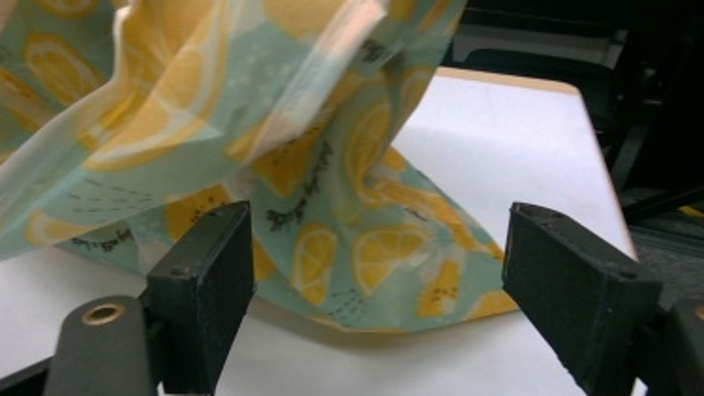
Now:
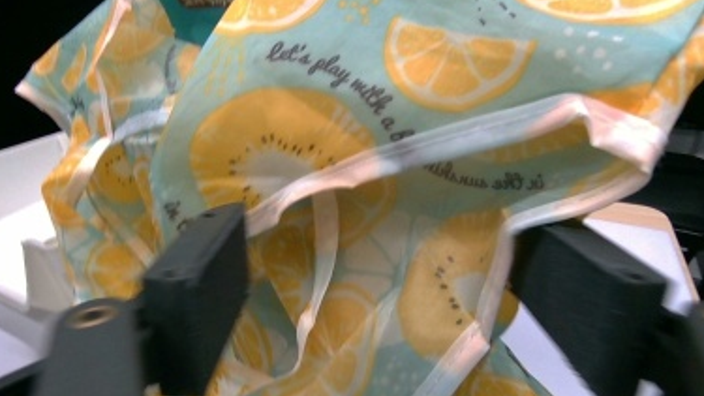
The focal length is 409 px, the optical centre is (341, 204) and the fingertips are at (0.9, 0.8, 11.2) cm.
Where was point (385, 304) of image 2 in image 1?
out of view
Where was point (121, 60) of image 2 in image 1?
out of view
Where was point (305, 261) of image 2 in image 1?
out of view
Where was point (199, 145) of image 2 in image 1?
out of view
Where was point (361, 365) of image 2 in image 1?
[208, 66]
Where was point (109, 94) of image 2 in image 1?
out of view
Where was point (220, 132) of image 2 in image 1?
out of view
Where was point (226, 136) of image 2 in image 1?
out of view
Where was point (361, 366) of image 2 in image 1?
[209, 68]
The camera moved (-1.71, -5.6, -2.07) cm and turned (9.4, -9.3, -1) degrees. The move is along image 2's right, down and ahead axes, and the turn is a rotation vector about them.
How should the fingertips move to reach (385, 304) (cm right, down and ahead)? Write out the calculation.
In image 1: out of view, so can't triangulate
Depth by eye ~ 10.0 cm
Right of the camera = (x - centre x) * depth / focal length = (385 - 341) * 10.0 / 409 = 1.1 cm
Down from the camera = (y - centre y) * depth / focal length = (304 - 204) * 10.0 / 409 = 2.4 cm
From the fingertips = (right, down, depth) - fingertips = (1.1, 2.4, 10.0) - (0.9, 0.8, 11.2) = (0.2, 1.6, -1.2) cm
Would closing now pinch that exact spot? maybe
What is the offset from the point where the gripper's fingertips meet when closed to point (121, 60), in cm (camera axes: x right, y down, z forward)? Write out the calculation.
In image 1: out of view, so can't triangulate
Depth by eye ~ 19.5 cm
Right of the camera = (x - centre x) * depth / focal length = (121 - 341) * 19.5 / 409 = -10.5 cm
Down from the camera = (y - centre y) * depth / focal length = (60 - 204) * 19.5 / 409 = -6.9 cm
From the fingertips = (right, down, depth) - fingertips = (-10.5, -6.9, 19.5) - (0.9, 0.8, 11.2) = (-11.4, -7.7, 8.3) cm
Would closing now pinch that exact spot? no
